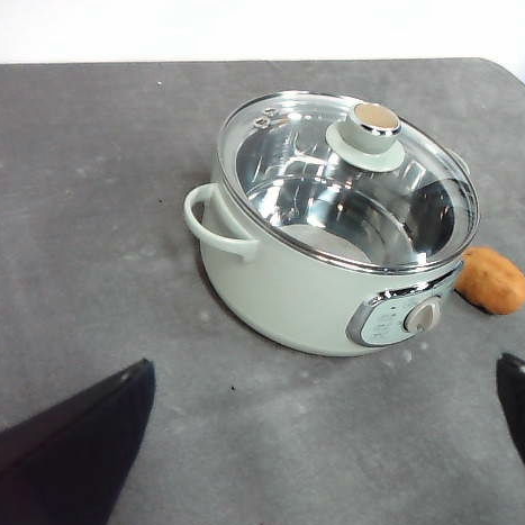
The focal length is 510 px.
(1) Is the pixel column number of the knob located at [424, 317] higher than that of the image's centre column?
Solution: yes
(2) After swapping the lid with the potato, is the potato on the right or left side of the lid, as seen by the camera?
Solution: left
(3) If you scatter-plot the objects' pixel coordinates on matplotlib's default y-up axes without inverting them, which of the lid or the knob is plotted higher?
Solution: the knob
